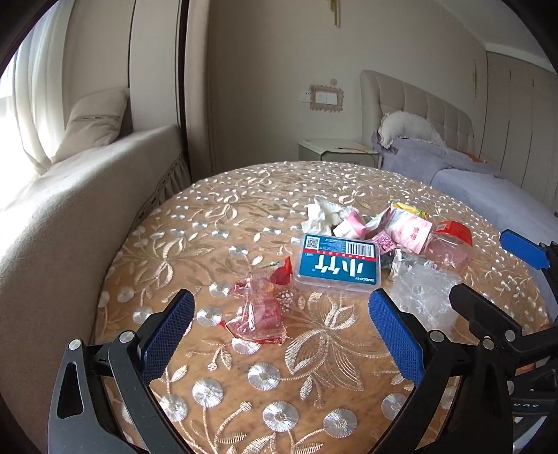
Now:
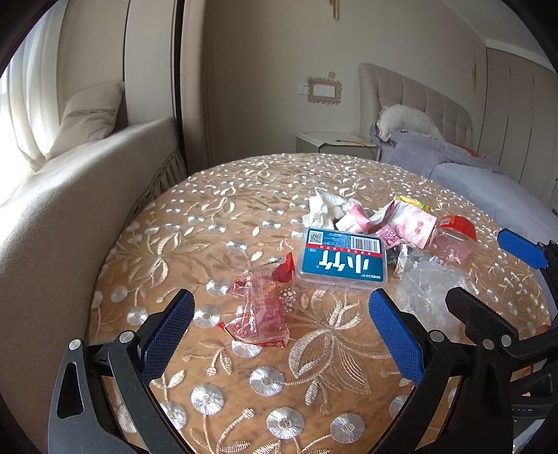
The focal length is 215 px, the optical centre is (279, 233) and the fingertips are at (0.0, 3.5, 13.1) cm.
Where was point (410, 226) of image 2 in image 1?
[406, 231]
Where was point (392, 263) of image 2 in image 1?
[387, 267]
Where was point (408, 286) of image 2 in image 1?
[401, 289]
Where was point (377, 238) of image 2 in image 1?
[371, 243]
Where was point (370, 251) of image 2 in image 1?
[364, 256]
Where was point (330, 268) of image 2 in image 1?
[326, 271]
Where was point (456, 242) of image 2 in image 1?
[450, 247]
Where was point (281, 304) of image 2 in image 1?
[278, 305]
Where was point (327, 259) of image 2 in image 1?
[323, 263]
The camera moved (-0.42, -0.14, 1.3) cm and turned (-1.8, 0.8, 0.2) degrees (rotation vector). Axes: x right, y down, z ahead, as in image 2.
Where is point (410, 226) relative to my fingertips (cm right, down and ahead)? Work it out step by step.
In image 1: (406, 231)
Lens distortion: too large to triangulate
Depth by eye ~ 26.2 cm
Right of the camera ~ 18.3 cm
Down from the camera ~ -1.0 cm
From the fingertips = (right, down, depth) - fingertips = (18.3, -1.0, 26.2) - (0.0, 3.5, 13.1) = (18.3, -4.5, 13.1) cm
Is that point where the fingertips would close? no
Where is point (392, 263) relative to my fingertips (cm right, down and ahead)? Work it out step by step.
In image 1: (387, 267)
Lens distortion: too large to triangulate
Depth by eye ~ 21.4 cm
Right of the camera ~ 12.5 cm
Down from the camera ~ 3.3 cm
From the fingertips = (right, down, depth) - fingertips = (12.5, 3.3, 21.4) - (0.0, 3.5, 13.1) = (12.5, -0.2, 8.3) cm
Is that point where the fingertips would close? no
